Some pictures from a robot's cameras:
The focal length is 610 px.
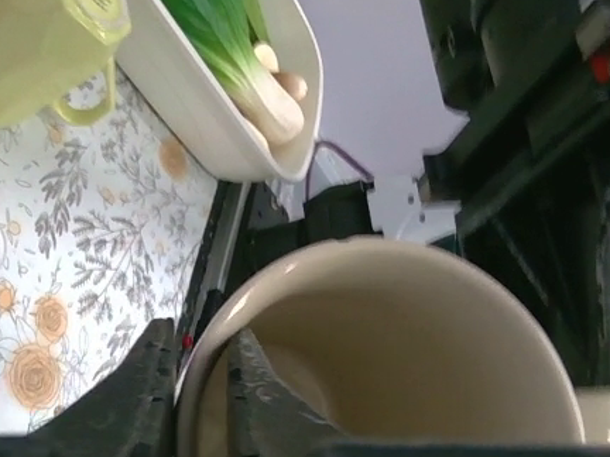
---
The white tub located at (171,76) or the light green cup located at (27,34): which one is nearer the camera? the light green cup
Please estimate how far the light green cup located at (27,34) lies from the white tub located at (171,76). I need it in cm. 18.8 centimetres
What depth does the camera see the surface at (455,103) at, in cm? 28.3 centimetres
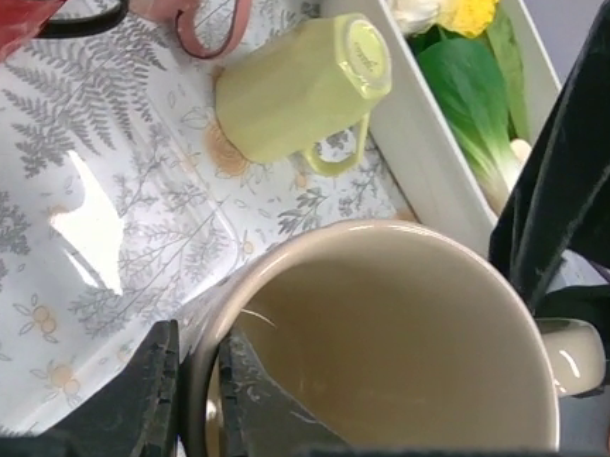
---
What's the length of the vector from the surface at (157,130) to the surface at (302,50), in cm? 11.1 centimetres
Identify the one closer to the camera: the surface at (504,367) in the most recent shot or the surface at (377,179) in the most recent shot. the surface at (504,367) in the most recent shot
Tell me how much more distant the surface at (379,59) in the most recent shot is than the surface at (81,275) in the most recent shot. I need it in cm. 7.9 centimetres
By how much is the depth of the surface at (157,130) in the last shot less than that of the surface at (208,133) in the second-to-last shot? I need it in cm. 14.5 centimetres
